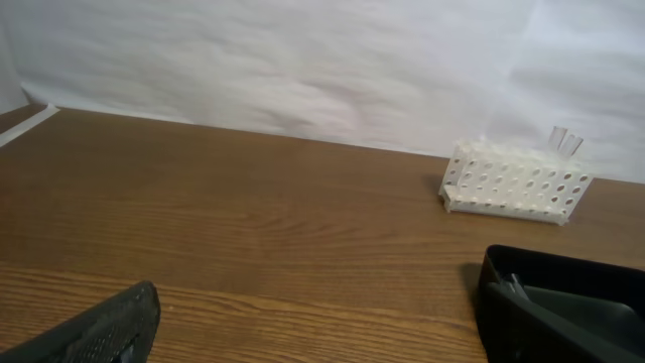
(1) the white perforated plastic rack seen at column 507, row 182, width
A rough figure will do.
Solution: 99 mm
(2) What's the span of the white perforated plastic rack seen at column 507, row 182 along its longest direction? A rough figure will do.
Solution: 189 mm
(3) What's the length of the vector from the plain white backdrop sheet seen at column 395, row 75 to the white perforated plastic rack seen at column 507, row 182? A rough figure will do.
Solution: 261 mm
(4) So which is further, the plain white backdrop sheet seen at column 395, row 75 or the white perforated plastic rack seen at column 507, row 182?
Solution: the plain white backdrop sheet
